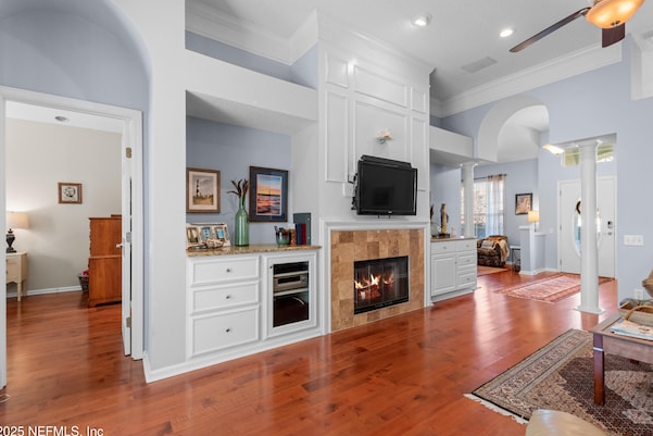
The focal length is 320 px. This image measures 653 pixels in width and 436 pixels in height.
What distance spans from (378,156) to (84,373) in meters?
3.57

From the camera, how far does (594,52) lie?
4.10 meters

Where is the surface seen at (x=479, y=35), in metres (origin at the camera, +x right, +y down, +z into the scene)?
(1.84, -2.19, 3.82)

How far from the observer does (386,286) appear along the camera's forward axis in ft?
13.4

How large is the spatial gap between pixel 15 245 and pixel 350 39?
5.97m

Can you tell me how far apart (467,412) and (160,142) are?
2.96 meters

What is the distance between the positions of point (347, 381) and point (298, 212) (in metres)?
1.98

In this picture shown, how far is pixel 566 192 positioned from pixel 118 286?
29.3 feet

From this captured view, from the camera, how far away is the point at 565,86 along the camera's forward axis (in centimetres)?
441

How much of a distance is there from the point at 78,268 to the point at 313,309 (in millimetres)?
4601

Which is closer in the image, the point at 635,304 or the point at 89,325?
the point at 635,304

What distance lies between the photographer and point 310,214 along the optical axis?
3608 mm

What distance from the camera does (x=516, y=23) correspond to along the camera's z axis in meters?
3.61

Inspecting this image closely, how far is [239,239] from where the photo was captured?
131 inches

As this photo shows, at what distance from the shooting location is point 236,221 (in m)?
3.35

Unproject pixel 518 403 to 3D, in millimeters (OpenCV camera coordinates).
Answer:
(1258, 1215, 2066)

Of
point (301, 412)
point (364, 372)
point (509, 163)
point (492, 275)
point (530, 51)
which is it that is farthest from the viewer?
point (509, 163)

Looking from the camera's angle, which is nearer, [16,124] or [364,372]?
[364,372]

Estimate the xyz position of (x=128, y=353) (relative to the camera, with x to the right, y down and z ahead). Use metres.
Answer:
(-1.81, 1.25, 2.97)

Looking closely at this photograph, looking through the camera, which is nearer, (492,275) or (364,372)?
(364,372)

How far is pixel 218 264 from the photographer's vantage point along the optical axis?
9.24 ft

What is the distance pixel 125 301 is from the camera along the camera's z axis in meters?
3.02

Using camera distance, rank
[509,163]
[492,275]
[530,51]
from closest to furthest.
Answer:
[530,51] < [492,275] < [509,163]
